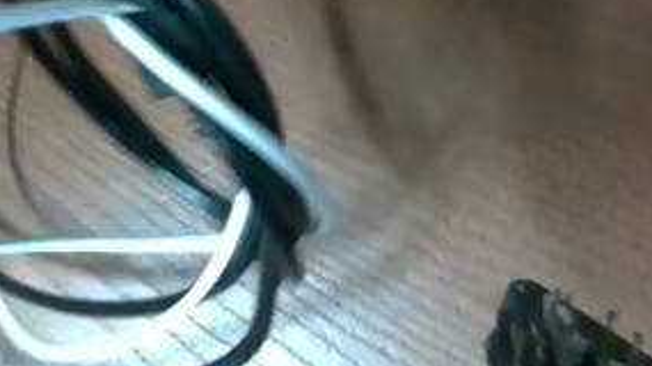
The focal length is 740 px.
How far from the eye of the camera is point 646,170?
0.676ft

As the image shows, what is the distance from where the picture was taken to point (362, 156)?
0.221 meters

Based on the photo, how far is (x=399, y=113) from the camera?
21.9 centimetres

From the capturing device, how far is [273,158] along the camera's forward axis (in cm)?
12.1

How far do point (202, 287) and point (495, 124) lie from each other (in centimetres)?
9.4

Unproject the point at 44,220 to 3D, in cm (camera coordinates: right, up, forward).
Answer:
(-9.5, -1.3, 24.4)

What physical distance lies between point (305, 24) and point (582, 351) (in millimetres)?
160

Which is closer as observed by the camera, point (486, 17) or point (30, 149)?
point (486, 17)

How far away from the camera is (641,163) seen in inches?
8.12

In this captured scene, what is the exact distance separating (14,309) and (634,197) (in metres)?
0.192

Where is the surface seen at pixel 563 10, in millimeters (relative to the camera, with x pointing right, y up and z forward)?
(64, 48, 210)

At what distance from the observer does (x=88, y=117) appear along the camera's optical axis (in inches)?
9.49

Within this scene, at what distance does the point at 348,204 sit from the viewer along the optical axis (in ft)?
0.729

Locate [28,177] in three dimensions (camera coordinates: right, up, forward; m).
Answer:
(-0.102, 0.001, 0.245)

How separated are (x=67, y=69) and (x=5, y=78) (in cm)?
2.6

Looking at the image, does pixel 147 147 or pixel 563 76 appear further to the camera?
pixel 147 147

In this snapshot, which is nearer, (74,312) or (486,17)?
(486,17)

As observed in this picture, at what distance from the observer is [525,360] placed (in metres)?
0.092

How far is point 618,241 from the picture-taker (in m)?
0.207

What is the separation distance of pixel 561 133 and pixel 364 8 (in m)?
0.065

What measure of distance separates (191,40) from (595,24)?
5.39 inches
